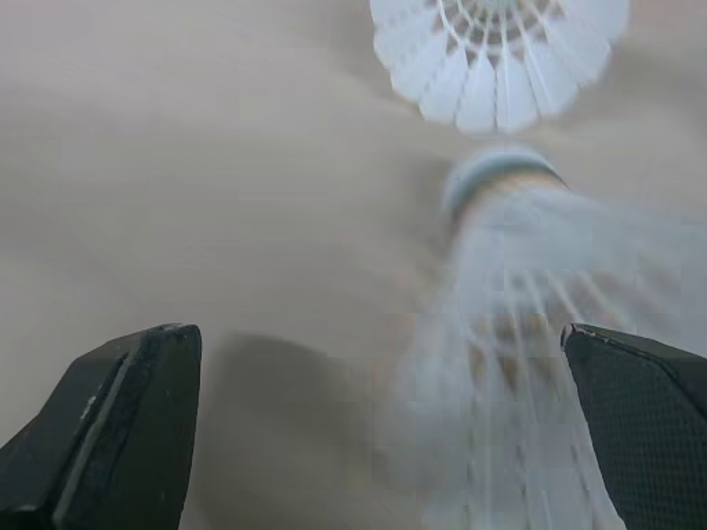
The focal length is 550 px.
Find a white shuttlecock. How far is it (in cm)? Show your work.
Location: (490, 43)
Edges: (374, 46), (609, 46)
Apparent span = 609 - 374 = 235 px
Real span ≈ 6.9 cm
Depth = focal length × real span / apparent span = 550 × 6.9 / 235 = 16.1 cm
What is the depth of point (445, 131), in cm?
14.9
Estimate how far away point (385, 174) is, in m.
0.14
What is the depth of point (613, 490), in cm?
8.3
